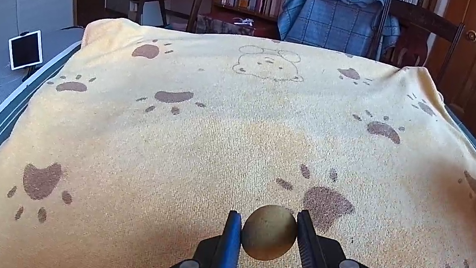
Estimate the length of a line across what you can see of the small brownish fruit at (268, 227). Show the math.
Real size: about 2.7 cm
Edges: (268, 205), (268, 260)
Size in pixels = 260 - 205 = 55 px
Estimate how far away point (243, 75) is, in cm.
31.9
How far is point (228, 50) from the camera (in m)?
0.36
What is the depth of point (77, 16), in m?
2.27
